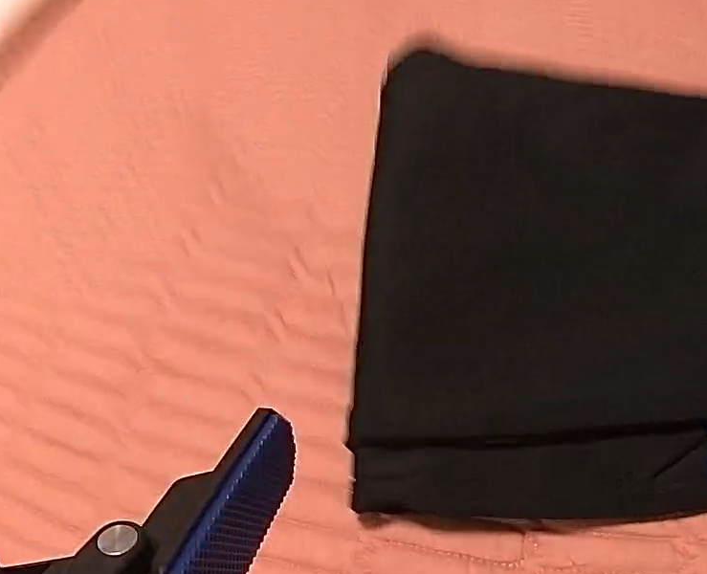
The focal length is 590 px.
Depth of pixel (329, 87) from the viewer? [millimeters] No need to be exact. Answer: 370
What is the depth value of the coral bedspread near (139, 285)? [millimeters] No need to be exact. Answer: 304
Tell me the depth offset from pixel (423, 260) to pixel (692, 48). [millimeters] No need to be exact. Answer: 94
Could you check which is nearer to the camera, pixel (671, 496) or pixel (360, 144)? Answer: pixel (671, 496)
